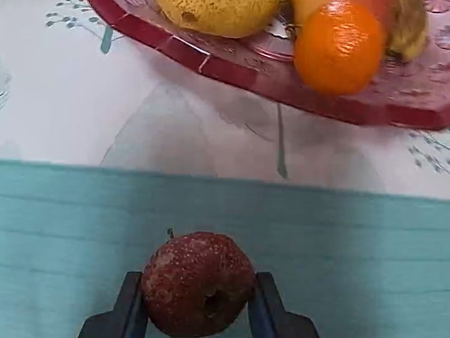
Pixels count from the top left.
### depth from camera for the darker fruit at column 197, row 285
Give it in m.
It's about 0.101 meters away.

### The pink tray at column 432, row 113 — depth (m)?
Around 0.119 meters.

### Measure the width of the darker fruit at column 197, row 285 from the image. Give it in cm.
My estimate is 3.3 centimeters.

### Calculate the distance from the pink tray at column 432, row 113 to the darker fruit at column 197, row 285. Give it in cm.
Just about 10.3 centimeters.

